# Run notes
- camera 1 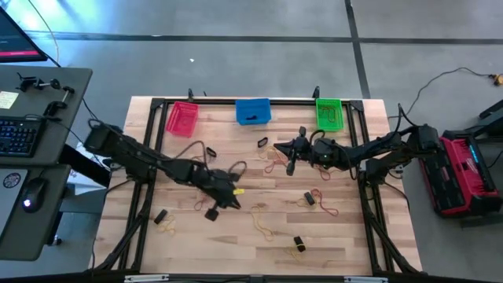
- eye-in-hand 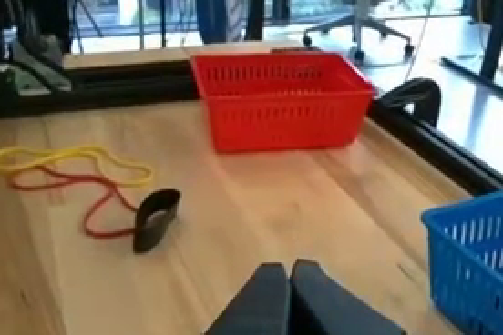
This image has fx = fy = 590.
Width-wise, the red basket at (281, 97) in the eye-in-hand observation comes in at 145 millimetres.
